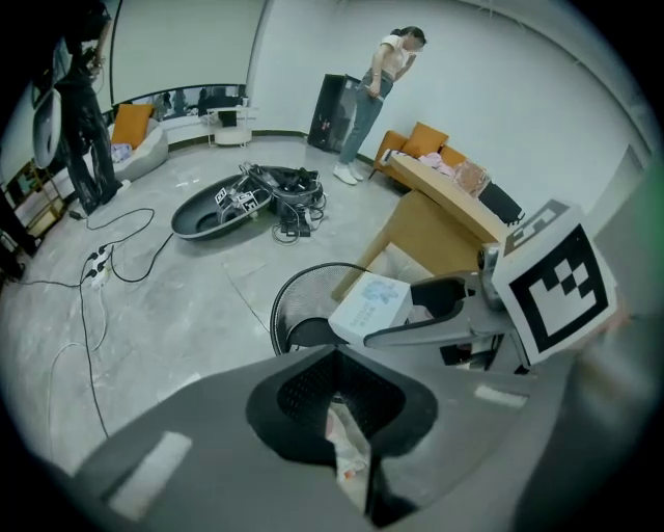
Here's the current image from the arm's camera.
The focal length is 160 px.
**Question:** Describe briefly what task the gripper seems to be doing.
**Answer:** Dropping trash into a bin

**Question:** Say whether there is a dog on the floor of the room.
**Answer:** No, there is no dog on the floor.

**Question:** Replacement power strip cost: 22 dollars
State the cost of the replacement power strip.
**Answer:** 22 dollars

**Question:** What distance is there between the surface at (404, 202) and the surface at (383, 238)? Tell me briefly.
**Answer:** I get 124 millimetres.

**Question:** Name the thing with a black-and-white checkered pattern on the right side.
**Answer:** A fiducial marker

